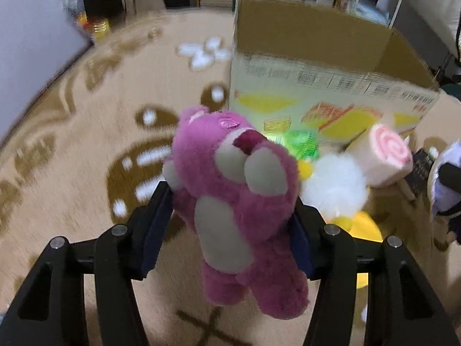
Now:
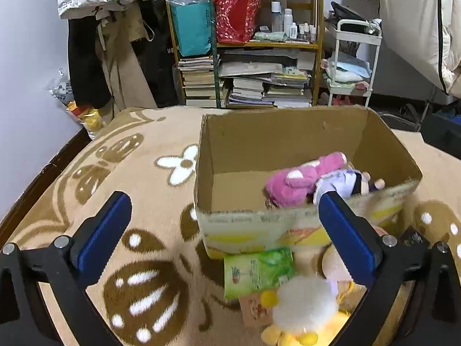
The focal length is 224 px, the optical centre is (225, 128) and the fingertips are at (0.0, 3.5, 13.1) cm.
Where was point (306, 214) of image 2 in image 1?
[340, 84]
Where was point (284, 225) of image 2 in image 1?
[316, 94]
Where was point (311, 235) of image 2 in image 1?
[338, 120]
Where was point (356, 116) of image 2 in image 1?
[381, 32]
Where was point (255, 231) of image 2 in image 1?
[286, 97]
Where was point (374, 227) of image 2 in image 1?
[395, 132]
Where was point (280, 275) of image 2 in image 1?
[306, 155]
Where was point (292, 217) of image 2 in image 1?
[327, 82]
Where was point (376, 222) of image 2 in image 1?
[396, 128]
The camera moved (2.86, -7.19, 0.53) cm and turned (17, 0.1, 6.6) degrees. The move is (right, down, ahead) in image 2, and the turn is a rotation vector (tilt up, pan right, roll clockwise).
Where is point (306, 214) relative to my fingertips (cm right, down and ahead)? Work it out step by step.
Match in image 1: (340, 84)
Lens distortion: too large to triangulate
Estimated depth ≈ 17.3 cm
Right of the camera ≈ 6.9 cm
Down from the camera ≈ 7.4 cm
Offset = (right, down, depth) - fingertips = (6.9, 7.4, 17.3) - (0.0, 3.5, 13.1) = (6.9, 3.9, 4.2) cm
Is that point where the fingertips would close? no
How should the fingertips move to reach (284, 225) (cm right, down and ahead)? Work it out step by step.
Match in image 1: (316, 94)
Lens distortion: too large to triangulate
Estimated depth ≈ 18.3 cm
Right of the camera ≈ 5.3 cm
Down from the camera ≈ 8.7 cm
Offset = (right, down, depth) - fingertips = (5.3, 8.7, 18.3) - (0.0, 3.5, 13.1) = (5.3, 5.2, 5.2) cm
Is that point where the fingertips would close? no
